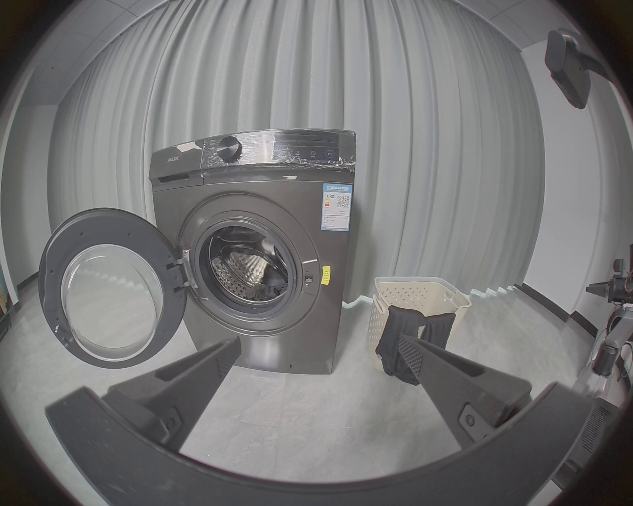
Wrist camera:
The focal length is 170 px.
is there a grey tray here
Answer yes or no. no
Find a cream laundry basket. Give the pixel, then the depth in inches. (423, 294), 29.5 inches
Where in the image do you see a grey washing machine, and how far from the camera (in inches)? (264, 218), 16.4 inches
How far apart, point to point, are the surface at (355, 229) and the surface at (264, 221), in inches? Approximately 24.9 inches.
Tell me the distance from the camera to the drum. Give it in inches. 30.9 inches, roughly.
